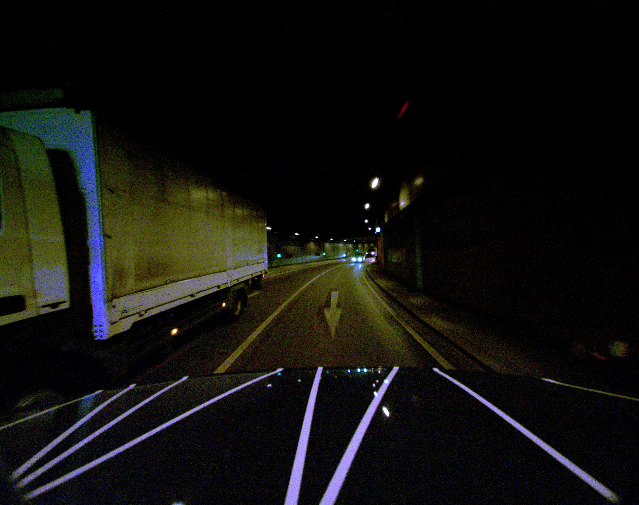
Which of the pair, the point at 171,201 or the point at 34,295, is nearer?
the point at 34,295

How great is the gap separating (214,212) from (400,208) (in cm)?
895

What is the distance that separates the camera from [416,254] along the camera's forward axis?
818 cm

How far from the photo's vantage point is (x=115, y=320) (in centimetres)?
219

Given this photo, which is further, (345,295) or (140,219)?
(345,295)

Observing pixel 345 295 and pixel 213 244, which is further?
pixel 345 295

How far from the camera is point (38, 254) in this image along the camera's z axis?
1745mm

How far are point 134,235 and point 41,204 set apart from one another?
70 cm

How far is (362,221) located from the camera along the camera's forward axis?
24546 millimetres

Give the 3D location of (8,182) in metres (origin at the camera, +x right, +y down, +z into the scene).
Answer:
(-2.25, -0.52, 1.62)

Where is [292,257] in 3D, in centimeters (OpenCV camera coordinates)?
(-425, 36, 3332)

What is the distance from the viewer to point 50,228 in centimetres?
181

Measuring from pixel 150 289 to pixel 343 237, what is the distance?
4865cm

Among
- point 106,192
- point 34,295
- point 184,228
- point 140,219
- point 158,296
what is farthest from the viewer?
point 184,228

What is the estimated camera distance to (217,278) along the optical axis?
13.5 ft

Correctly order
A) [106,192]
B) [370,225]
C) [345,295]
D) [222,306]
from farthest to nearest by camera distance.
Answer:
[370,225], [345,295], [222,306], [106,192]

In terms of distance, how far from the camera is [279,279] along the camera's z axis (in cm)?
1492

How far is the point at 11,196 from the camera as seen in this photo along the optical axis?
184 cm

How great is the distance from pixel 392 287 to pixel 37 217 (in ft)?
32.4

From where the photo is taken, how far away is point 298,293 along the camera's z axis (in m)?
9.49

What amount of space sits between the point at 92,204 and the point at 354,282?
11394mm

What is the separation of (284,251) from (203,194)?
27992 mm

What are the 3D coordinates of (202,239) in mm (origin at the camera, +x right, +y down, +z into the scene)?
(-1945, -252, 3673)
